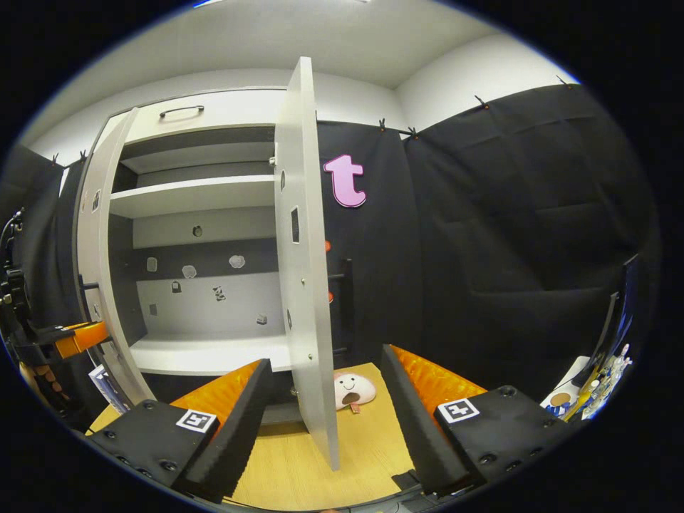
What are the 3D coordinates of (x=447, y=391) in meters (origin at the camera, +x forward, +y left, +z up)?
(0.083, -0.052, -0.072)

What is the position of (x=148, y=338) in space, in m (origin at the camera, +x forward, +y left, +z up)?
(0.488, 0.611, -0.299)

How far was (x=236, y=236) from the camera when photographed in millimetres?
682

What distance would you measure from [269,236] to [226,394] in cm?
69.0

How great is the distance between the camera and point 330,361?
0.671ft

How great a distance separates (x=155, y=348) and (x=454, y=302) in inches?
48.81

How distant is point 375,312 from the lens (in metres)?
1.02

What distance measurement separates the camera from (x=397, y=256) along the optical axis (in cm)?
107.3

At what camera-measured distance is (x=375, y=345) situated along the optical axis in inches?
40.43

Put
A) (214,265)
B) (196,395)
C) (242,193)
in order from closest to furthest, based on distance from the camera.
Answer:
(196,395)
(242,193)
(214,265)

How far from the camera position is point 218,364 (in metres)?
0.43

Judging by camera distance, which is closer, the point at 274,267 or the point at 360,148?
the point at 274,267

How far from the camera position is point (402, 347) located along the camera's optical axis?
42.94 inches

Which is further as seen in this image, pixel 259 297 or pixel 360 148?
pixel 360 148

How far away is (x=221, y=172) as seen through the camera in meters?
0.62

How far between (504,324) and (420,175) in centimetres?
94.2

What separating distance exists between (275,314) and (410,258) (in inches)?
27.86

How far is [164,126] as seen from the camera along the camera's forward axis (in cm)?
31.1

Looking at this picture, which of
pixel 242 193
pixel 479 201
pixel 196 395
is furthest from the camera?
pixel 479 201

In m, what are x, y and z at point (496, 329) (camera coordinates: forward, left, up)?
(0.830, -0.728, -0.370)

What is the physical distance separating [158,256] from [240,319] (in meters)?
0.37

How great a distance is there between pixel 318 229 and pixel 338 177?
0.84 meters

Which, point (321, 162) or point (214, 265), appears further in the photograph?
point (321, 162)
